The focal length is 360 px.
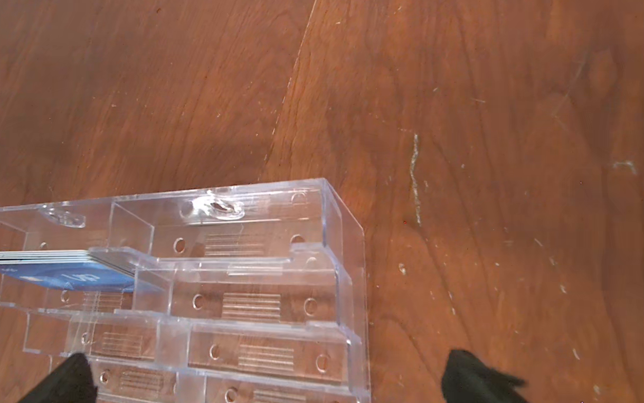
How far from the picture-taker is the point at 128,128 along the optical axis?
0.291 m

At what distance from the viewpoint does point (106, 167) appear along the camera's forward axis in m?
0.286

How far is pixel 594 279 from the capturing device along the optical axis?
7.50 inches

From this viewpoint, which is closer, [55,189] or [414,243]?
[414,243]

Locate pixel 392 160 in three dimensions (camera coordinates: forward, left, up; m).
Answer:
(0.226, -0.042, 0.024)

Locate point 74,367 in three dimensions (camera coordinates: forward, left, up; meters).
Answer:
(0.084, 0.062, -0.039)

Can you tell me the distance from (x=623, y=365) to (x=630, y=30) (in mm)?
159

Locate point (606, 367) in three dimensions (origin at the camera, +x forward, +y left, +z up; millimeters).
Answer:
(183, -122, -67)

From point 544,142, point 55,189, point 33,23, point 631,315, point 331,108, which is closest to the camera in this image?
point 631,315

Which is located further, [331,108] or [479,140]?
[331,108]

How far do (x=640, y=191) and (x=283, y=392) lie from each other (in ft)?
0.669

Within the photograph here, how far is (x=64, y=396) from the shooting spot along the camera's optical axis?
3.04 inches

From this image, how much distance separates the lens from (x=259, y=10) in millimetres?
283

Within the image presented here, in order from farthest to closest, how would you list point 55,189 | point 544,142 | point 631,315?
point 55,189 > point 544,142 > point 631,315

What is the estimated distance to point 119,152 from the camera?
0.286 metres

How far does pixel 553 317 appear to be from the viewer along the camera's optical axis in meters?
0.191

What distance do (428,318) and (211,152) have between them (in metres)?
0.177

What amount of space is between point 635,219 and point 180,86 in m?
0.300

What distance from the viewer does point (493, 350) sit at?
19.3cm

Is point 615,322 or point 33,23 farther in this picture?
point 33,23

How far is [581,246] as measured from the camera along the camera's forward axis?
0.194 meters

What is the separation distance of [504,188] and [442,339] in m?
0.082

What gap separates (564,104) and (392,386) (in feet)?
0.551
